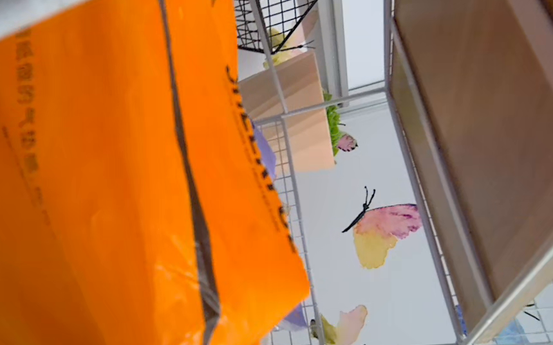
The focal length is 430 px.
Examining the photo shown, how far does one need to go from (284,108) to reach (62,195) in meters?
0.426

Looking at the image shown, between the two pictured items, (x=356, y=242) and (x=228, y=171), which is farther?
(x=356, y=242)

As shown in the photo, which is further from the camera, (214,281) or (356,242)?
(356,242)

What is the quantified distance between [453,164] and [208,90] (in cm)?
20.8

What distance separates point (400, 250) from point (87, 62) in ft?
2.358

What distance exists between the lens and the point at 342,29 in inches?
26.81

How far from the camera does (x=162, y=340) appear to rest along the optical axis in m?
0.072

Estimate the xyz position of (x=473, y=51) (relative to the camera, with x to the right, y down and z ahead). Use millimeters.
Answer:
(74, -45, 209)

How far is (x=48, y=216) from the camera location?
0.255ft

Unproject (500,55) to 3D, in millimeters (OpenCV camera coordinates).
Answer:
(74, -38, 184)

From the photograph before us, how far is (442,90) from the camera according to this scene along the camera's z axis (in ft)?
0.867

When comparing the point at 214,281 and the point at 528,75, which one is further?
the point at 528,75

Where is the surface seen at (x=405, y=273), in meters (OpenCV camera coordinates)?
(0.184, 0.146, 0.737)

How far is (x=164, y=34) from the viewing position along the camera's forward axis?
0.088m

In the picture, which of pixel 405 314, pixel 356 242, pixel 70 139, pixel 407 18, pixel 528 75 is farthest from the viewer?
pixel 356 242

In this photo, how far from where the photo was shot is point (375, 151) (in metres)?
0.825

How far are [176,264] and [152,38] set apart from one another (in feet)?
0.139

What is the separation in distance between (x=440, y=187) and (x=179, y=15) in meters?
0.247

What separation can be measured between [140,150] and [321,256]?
0.707 m

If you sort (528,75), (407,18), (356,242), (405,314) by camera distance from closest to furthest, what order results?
(528,75) → (407,18) → (405,314) → (356,242)

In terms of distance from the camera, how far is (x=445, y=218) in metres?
0.307

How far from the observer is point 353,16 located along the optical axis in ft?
2.186

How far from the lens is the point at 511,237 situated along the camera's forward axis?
211 mm
